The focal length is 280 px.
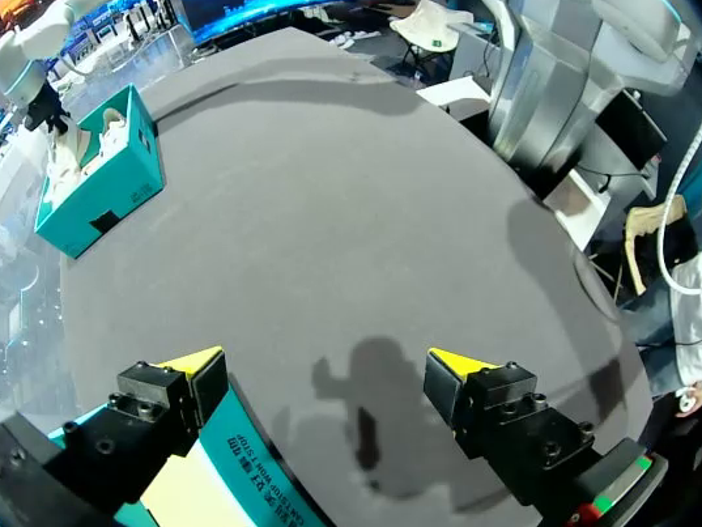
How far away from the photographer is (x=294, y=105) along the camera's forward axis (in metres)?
0.542

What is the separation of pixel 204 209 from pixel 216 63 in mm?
666

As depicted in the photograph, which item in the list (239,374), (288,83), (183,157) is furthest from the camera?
(288,83)

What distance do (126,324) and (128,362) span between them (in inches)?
2.63

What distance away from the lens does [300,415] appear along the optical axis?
0.314 m

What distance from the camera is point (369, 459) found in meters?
0.290

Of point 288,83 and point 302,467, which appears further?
point 288,83

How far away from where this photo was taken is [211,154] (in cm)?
48.8

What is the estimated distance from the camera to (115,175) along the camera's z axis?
0.353 meters

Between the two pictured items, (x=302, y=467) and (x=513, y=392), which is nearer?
(x=513, y=392)

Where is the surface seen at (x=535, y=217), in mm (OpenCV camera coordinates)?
(343, -81, 426)

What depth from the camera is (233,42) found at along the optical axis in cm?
224.1

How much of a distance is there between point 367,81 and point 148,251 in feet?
2.033

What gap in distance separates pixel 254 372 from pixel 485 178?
501 millimetres

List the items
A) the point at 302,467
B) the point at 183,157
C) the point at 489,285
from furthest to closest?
1. the point at 183,157
2. the point at 489,285
3. the point at 302,467

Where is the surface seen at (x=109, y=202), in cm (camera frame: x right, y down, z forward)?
(-47.3, -11.7, 37.8)

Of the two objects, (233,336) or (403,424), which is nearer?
(403,424)

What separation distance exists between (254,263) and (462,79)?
1182 millimetres

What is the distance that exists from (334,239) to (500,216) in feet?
0.944

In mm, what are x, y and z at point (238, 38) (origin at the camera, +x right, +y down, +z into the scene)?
(-1316, -2687, 2285)

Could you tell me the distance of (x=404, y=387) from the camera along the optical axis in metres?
0.328

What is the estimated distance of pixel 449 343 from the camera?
349 millimetres

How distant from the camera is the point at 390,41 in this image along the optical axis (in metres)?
2.105
